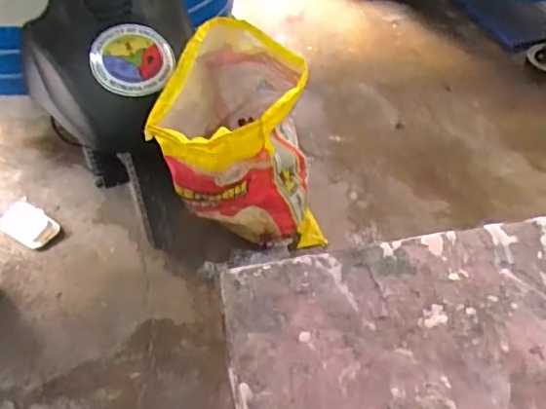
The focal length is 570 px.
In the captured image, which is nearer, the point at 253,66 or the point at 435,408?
the point at 435,408

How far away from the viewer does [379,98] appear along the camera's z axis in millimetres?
2222

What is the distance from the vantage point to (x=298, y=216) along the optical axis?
1705 mm

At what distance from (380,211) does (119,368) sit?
909 mm

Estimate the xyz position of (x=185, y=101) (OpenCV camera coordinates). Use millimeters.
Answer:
(-206, -243, 1343)

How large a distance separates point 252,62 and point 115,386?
2.931ft

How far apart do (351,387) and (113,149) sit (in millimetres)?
991

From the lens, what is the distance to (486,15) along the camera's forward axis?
8.081ft

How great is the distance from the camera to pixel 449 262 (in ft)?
2.82

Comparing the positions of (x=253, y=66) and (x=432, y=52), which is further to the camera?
(x=432, y=52)

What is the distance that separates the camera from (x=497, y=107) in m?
2.16

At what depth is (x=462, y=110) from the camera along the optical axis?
2149mm

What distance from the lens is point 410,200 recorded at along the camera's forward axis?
1.83 meters

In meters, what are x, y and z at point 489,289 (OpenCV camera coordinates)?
(0.313, 0.123, 0.821)

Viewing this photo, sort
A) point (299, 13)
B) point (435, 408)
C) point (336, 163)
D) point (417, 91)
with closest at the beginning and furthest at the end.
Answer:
point (435, 408), point (336, 163), point (417, 91), point (299, 13)

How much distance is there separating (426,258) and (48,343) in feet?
3.57

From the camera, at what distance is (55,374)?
144.6cm

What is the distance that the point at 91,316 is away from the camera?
156.5 cm

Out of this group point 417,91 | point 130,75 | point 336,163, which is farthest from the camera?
point 417,91

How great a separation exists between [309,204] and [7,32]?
101.0 cm

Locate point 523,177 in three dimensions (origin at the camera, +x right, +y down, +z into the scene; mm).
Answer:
(856, -92, 1945)

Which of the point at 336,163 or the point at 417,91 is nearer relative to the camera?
the point at 336,163

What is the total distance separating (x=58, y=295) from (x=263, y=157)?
765 millimetres
